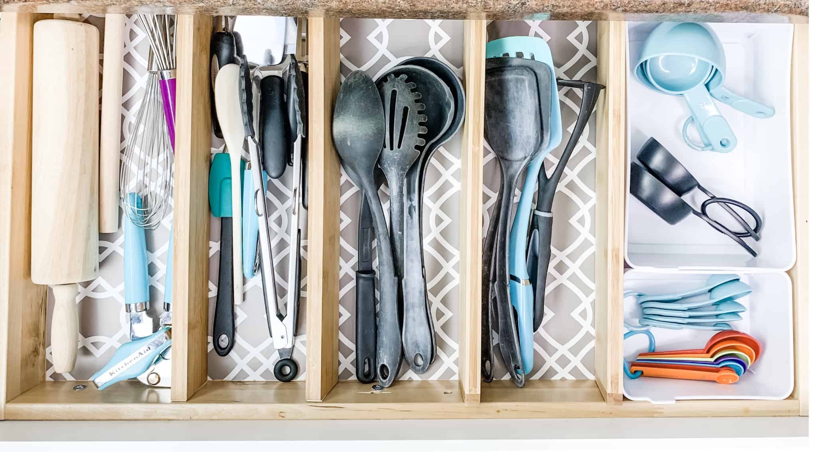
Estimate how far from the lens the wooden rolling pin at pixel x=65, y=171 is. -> 56.9 cm
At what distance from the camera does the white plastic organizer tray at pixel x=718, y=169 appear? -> 64.2 cm
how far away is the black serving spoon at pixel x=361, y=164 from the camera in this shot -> 58.6 cm
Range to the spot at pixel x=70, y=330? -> 60.0 cm
